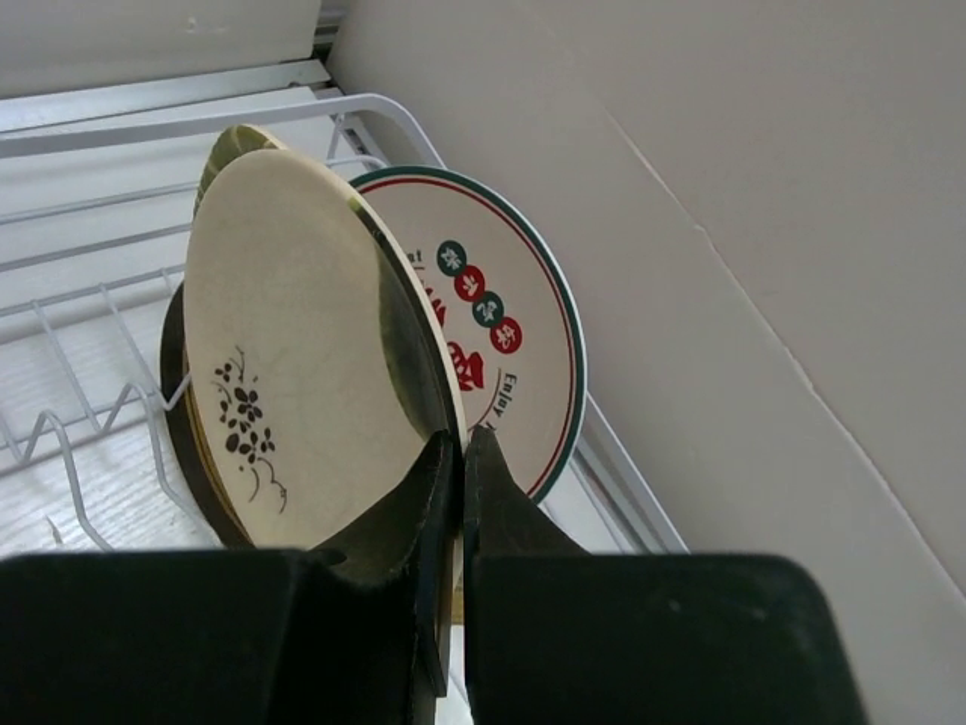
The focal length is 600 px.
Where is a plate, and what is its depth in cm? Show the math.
Position in the image: (501, 301)
Edges: (428, 168), (568, 458)
Apparent size = sqrt((568 - 428)^2 + (458 - 168)^2) = 322 px
Physical size: about 14.0 cm
Depth = focal length * physical size / apparent size = 600 * 14.0 / 322 = 26.1 cm
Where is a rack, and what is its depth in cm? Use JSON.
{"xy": [85, 339], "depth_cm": 31.0}
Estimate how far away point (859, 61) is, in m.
0.259
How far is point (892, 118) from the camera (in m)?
0.259
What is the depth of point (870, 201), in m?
0.279
